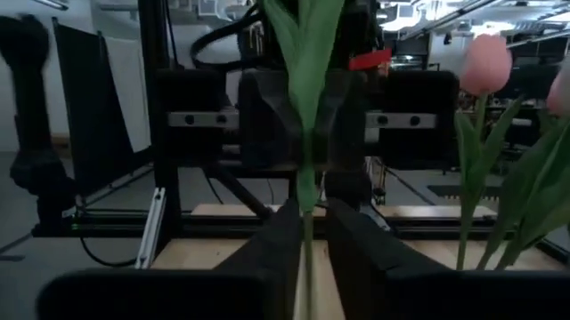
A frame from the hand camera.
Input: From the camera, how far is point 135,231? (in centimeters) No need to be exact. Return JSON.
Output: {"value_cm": 57}
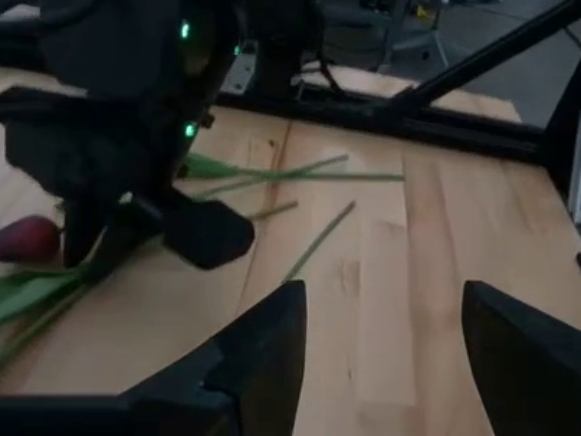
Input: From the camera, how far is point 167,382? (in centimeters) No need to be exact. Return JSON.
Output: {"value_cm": 6}
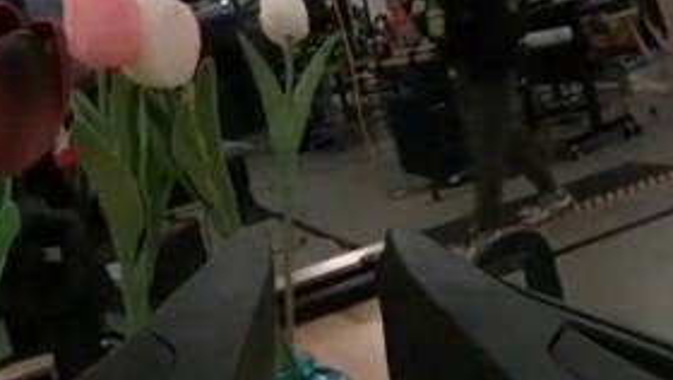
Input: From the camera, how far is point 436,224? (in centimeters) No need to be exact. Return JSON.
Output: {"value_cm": 368}
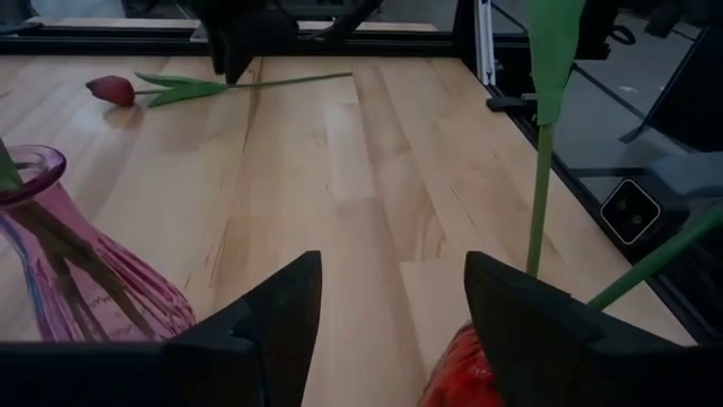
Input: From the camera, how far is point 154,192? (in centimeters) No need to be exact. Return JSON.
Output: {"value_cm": 33}
